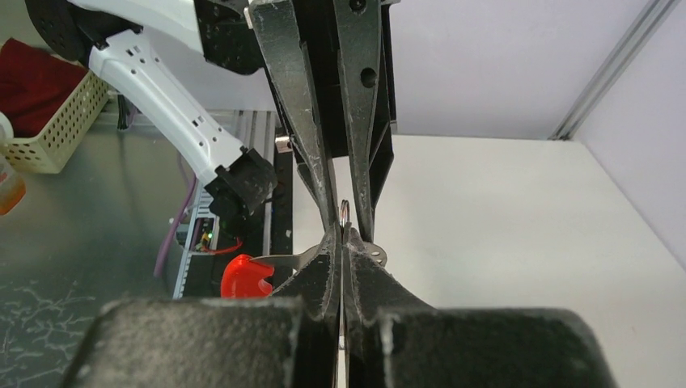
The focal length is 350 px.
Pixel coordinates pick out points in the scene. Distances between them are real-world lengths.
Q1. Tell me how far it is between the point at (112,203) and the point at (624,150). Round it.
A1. A straight line from the point at (112,203) to the point at (624,150) would be 100 centimetres long.

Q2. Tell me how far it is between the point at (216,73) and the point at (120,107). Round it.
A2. A straight line from the point at (216,73) to the point at (120,107) would be 20 centimetres long.

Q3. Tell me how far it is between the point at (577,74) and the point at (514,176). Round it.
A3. A straight line from the point at (577,74) to the point at (514,176) would be 29 centimetres long.

